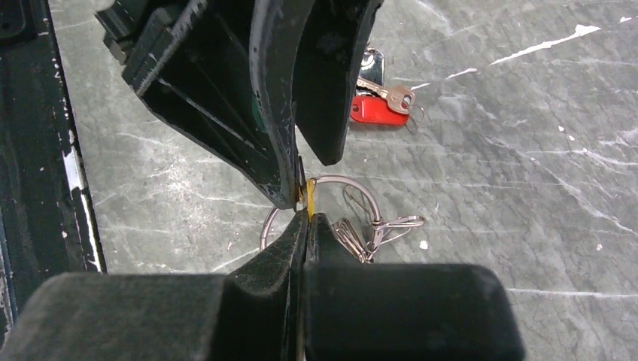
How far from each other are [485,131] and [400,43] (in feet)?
0.32

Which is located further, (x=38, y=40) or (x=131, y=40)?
(x=38, y=40)

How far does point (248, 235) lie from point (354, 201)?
0.268ft

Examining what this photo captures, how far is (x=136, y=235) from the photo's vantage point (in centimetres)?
23.7

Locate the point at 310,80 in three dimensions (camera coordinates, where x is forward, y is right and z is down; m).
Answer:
(0.151, -0.007, -0.046)

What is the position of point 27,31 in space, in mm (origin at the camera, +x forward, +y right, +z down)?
(259, -238, -118)

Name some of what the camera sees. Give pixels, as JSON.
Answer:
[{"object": "ring", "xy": [342, 178]}]

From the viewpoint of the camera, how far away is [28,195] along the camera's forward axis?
0.24 meters

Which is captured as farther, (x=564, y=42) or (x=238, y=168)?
(x=564, y=42)

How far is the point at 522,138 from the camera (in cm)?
25.3

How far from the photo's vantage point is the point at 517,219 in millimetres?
242

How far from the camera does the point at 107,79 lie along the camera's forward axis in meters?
0.26

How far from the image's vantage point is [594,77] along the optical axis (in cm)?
26.3

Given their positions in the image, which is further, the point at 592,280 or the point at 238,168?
the point at 592,280

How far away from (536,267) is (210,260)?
237 mm

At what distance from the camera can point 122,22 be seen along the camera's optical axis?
110 mm

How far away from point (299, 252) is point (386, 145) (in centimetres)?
17.1

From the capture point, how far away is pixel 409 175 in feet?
0.81
